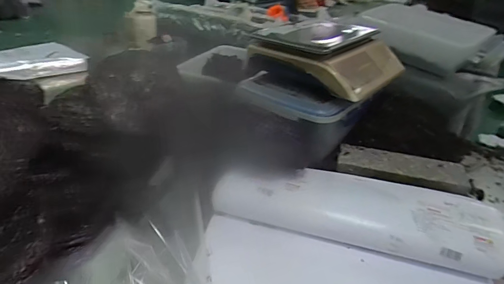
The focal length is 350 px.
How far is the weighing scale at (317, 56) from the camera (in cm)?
97.4
